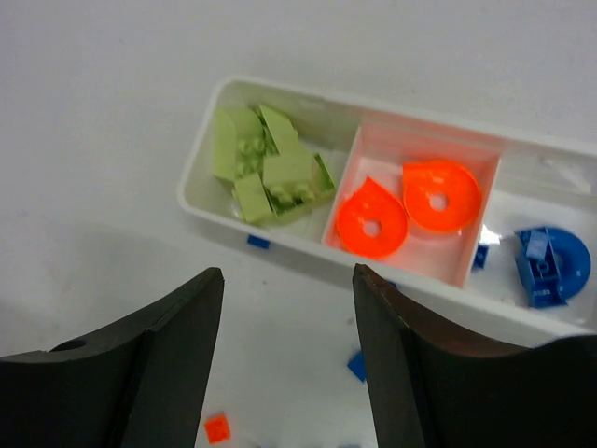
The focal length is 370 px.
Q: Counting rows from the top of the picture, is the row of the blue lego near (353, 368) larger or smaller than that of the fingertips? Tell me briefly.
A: The row number is larger for the blue lego near (353, 368).
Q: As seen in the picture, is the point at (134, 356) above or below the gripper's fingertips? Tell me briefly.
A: The point at (134, 356) appears below the gripper's fingertips in the picture.
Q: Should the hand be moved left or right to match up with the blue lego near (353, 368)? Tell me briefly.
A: Right!
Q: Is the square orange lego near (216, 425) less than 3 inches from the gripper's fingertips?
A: No
